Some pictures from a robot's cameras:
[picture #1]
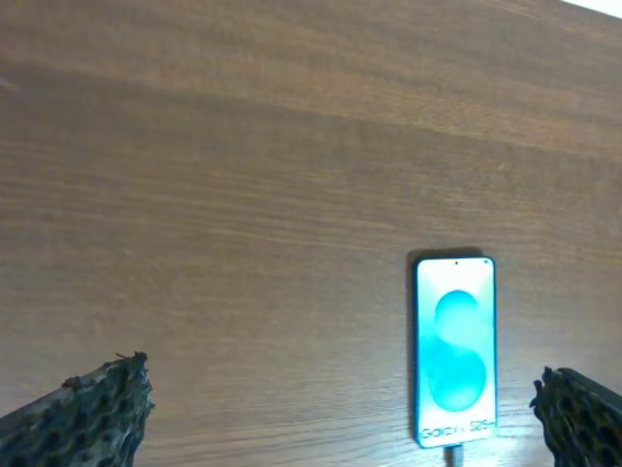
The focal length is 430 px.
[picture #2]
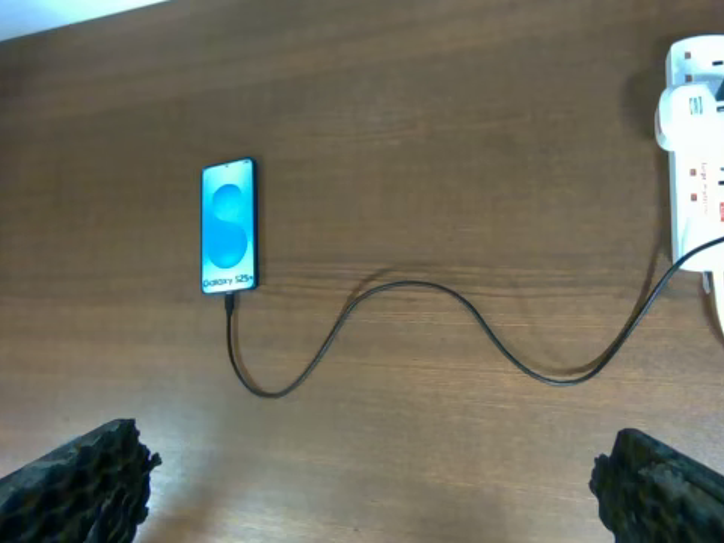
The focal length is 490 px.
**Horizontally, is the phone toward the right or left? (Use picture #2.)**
left

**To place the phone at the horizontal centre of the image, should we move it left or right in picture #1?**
left

